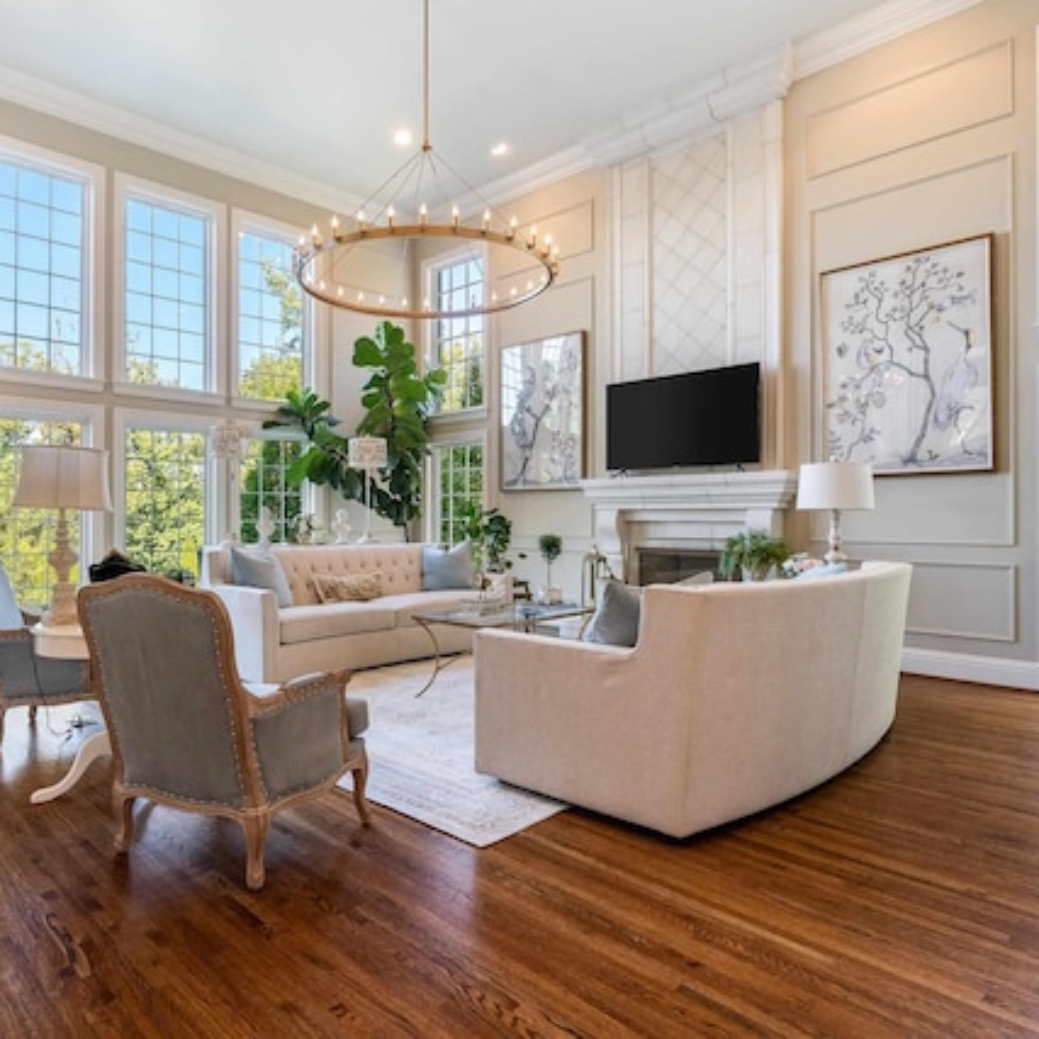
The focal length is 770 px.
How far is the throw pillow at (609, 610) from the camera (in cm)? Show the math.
Edge pixels: (611, 579), (611, 646)
Actual span ≈ 24.5 cm
Span in pixels = 646 - 579 = 67 px
Distance = focal length * actual span / span in pixels = 770 * 24.5 / 67 = 281.6 cm
